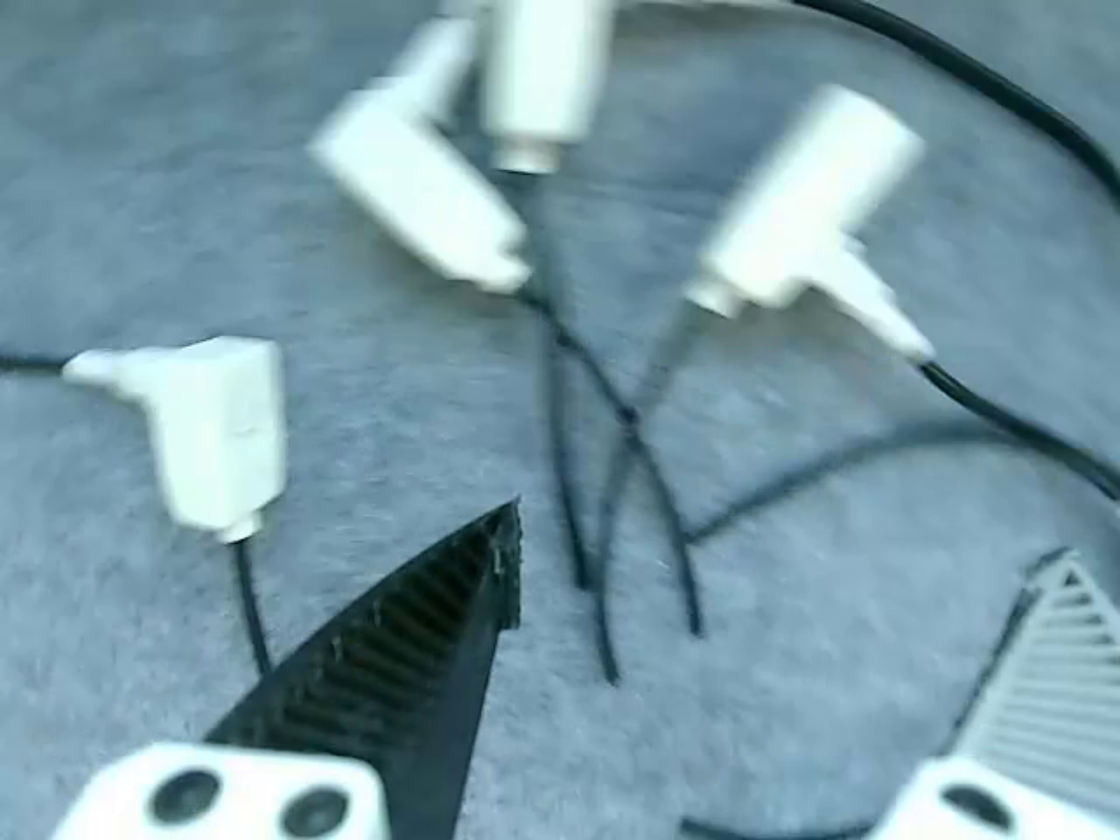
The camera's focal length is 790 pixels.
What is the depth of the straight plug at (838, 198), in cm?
16.7
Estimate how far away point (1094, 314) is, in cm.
20.3
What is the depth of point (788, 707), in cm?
24.7
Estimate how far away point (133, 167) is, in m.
0.214
